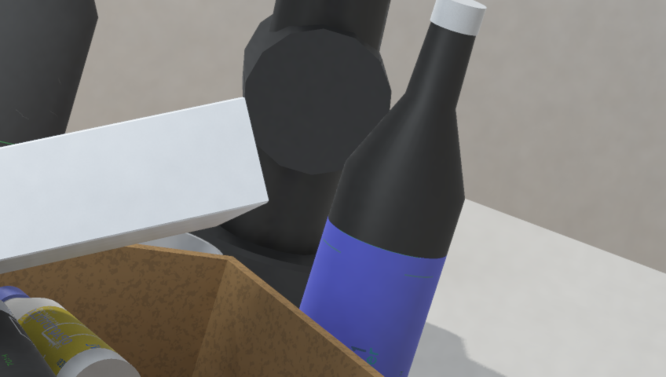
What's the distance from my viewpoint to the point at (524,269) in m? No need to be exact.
2.3
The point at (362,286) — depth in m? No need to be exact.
1.6
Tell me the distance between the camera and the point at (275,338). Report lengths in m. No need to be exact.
1.5
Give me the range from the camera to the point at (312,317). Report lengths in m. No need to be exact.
1.6
